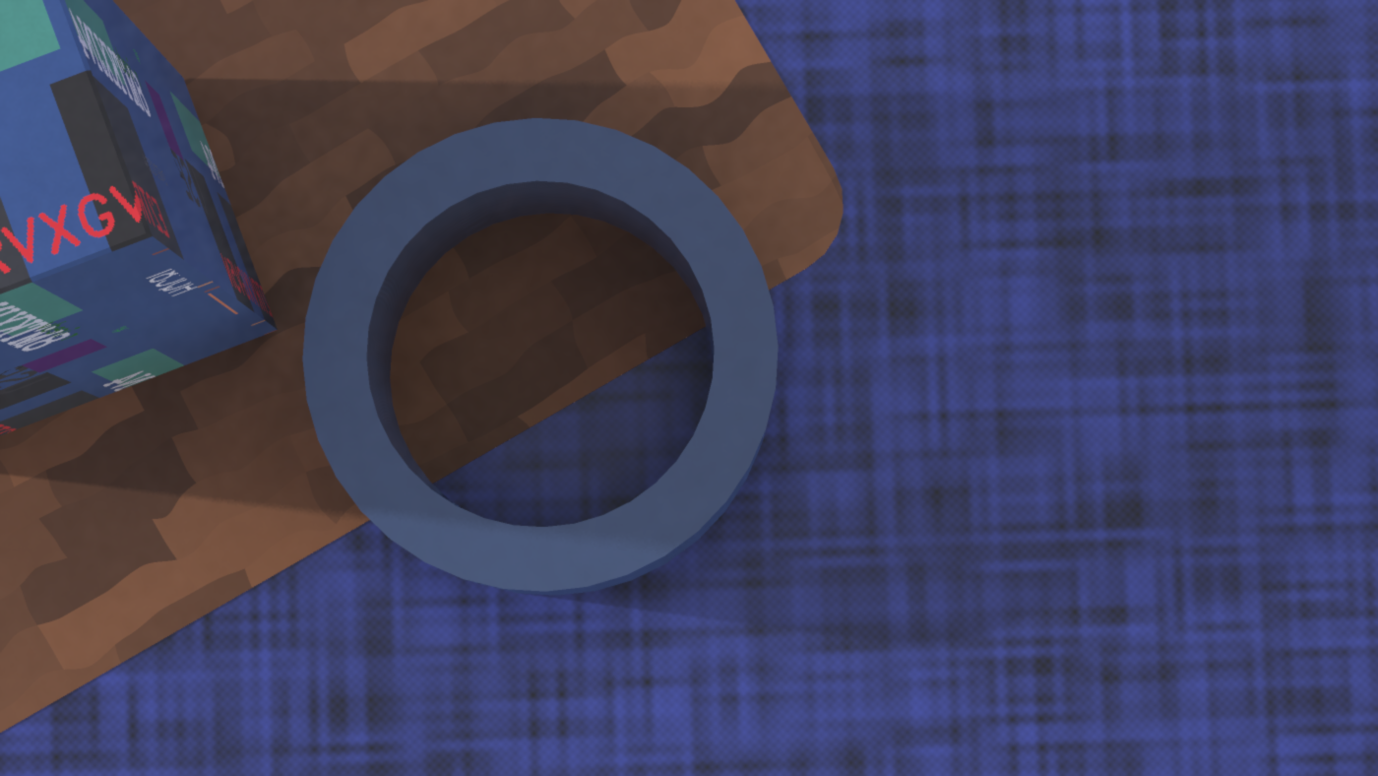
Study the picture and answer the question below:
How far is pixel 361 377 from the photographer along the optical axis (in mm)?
644

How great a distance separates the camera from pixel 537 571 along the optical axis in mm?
640

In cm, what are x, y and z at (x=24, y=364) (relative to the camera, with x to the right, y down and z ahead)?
(-13.8, -0.5, 61.3)

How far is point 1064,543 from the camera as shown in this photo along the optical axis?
2.258 feet

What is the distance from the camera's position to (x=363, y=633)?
2.255ft

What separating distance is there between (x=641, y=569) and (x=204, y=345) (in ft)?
0.375

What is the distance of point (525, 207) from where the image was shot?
0.683 m

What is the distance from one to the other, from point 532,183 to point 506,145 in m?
0.010

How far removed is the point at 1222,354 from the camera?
27.25 inches

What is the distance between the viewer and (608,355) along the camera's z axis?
692mm

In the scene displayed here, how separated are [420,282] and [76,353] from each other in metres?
0.099

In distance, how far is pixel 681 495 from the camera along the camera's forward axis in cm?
64.1

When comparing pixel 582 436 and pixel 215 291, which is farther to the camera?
pixel 582 436

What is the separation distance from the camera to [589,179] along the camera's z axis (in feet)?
2.124

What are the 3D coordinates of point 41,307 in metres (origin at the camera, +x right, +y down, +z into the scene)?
(-0.123, -0.015, 0.561)

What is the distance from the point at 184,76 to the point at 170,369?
7.0cm

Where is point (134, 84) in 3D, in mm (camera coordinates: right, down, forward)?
(-112, -61, 597)

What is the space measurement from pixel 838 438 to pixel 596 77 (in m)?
0.103

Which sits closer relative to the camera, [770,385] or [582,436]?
[770,385]

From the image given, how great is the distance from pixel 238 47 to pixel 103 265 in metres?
0.165
